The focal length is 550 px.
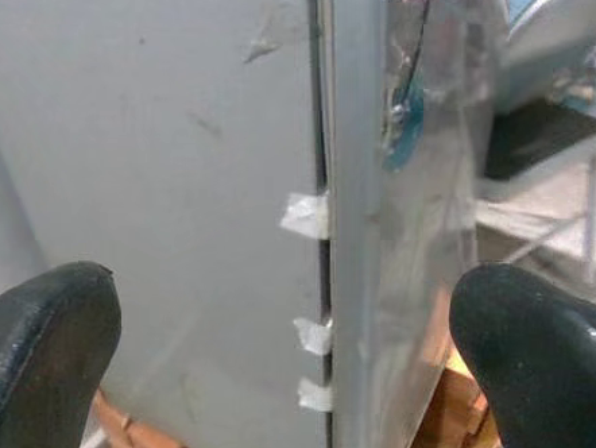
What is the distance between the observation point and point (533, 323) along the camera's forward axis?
0.081 meters

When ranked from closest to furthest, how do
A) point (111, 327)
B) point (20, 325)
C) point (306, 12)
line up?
point (20, 325) < point (111, 327) < point (306, 12)

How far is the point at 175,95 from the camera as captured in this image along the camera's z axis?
410 millimetres

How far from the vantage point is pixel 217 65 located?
1.228ft

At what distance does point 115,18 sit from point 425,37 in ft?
0.723

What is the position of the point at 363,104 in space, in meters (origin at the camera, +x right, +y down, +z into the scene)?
(0.038, -0.071, 0.338)

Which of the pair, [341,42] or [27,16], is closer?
[341,42]

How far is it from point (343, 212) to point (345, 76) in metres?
0.095

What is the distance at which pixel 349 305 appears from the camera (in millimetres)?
433

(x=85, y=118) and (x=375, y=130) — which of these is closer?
(x=375, y=130)

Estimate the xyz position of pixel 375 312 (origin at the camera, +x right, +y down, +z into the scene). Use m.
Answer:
(0.060, 0.069, 0.432)

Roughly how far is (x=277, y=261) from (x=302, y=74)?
0.159 meters

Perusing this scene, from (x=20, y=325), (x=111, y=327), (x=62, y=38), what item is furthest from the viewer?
(x=62, y=38)

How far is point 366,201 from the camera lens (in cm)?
37.4

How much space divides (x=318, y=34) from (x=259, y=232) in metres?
0.168

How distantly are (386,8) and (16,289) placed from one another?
0.278m

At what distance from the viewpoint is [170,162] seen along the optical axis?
45.2 centimetres

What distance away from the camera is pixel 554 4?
0.801m

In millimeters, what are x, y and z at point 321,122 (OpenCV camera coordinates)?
(15, -64, 359)

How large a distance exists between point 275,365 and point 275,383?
0.096 ft

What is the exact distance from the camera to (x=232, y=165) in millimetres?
416

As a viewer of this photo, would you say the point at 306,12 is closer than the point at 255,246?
Yes

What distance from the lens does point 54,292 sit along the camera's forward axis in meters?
0.075
